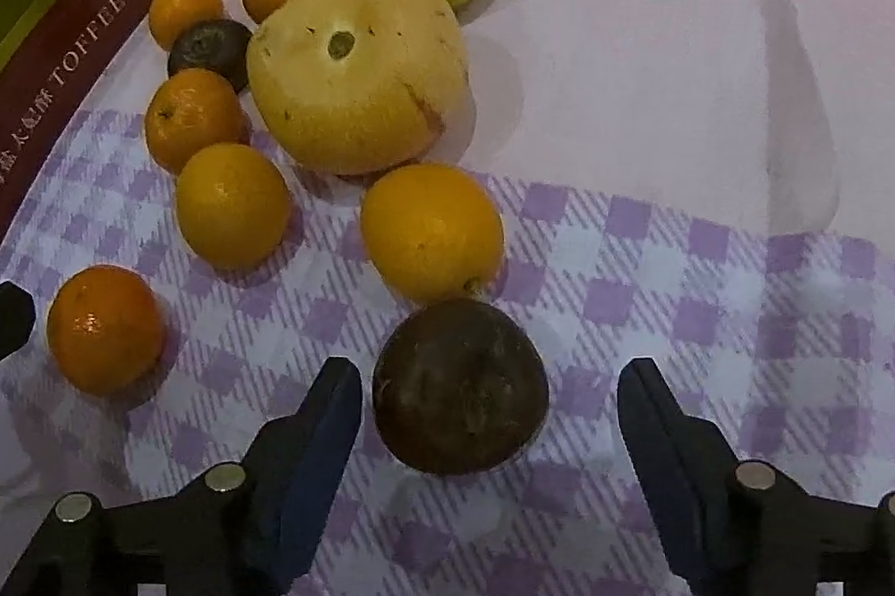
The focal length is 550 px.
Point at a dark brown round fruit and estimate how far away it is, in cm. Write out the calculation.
Pixel: (459, 377)
Opposite edges: (376, 428), (535, 349)
Size in the image = √((535 - 376)² + (428 - 349)²) = 178 px
Actual size ≈ 4.1 cm
Depth = focal length × actual size / size in the image = 550 × 4.1 / 178 = 12.7 cm
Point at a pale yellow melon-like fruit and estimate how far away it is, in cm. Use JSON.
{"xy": [361, 65], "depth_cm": 14.3}
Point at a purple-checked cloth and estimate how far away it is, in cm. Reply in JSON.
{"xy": [776, 369], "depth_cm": 13.2}
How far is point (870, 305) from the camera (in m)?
0.13
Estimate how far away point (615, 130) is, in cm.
17.3
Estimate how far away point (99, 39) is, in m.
0.22
